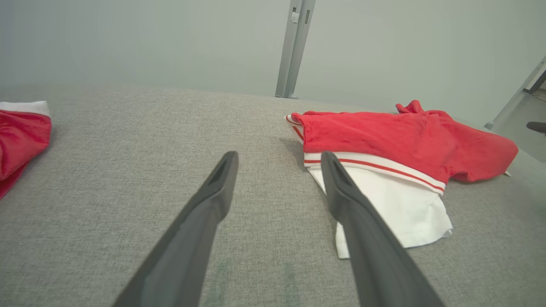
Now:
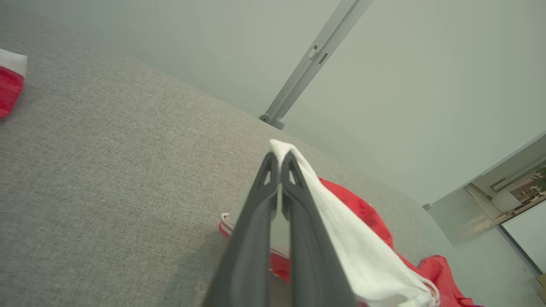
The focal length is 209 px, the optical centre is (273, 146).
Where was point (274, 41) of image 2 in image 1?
[254, 22]
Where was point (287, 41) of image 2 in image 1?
[265, 17]
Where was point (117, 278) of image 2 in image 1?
[151, 231]
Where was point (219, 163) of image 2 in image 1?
[224, 134]
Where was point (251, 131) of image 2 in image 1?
[252, 104]
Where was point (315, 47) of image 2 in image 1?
[293, 9]
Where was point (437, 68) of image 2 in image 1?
out of view
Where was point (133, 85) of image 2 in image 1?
[138, 101]
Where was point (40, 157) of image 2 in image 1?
[76, 167]
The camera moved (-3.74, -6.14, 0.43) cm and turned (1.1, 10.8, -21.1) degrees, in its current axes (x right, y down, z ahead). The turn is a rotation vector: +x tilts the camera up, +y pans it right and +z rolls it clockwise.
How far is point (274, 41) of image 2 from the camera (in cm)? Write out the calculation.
In image 1: (254, 22)
Lens distortion: small
Corrected for the turn = (254, 22) rotated by (-1.1, -10.8, 21.1) degrees = (261, 20)
Parallax in y = 20 - 41 = -21 px
Pixels from centre = 20 - 146 = -126 px
Depth = (focal length * move down - pixels from centre * move ahead) / parallax = (209 * (-6.14) - (-126) * 0.43) / (-21) = (-1283.26 - (-54.18)) / (-21) = -1229.08 / (-21) = 58.5 cm
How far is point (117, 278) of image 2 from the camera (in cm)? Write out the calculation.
In image 1: (151, 231)
Lens distortion: too large to triangulate
Depth by eye ~ 13.2 cm
